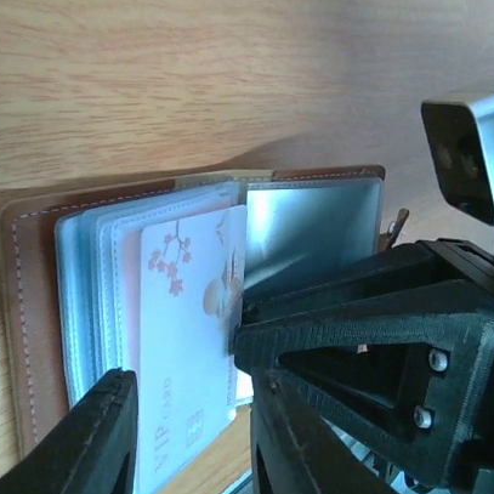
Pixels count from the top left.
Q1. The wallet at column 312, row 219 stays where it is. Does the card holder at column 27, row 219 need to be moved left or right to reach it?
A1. Right

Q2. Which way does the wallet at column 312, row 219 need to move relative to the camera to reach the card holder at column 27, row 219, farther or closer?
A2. Closer

